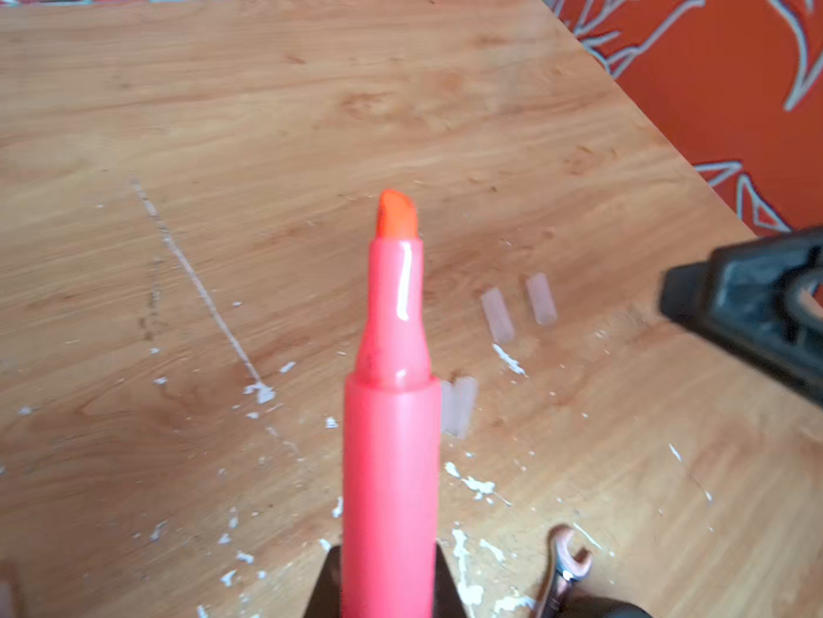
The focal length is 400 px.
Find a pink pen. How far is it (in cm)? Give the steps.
Pixel: (392, 393)
Edges: (344, 446), (438, 449)
Apparent span = sqrt((438 - 344)^2 + (449 - 446)^2) = 94 px
True span ≈ 1.4 cm
Depth = focal length * true span / apparent span = 400 * 1.4 / 94 = 6.0 cm
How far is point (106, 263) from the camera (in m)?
0.250
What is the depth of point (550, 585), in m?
0.231
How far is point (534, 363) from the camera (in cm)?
29.7
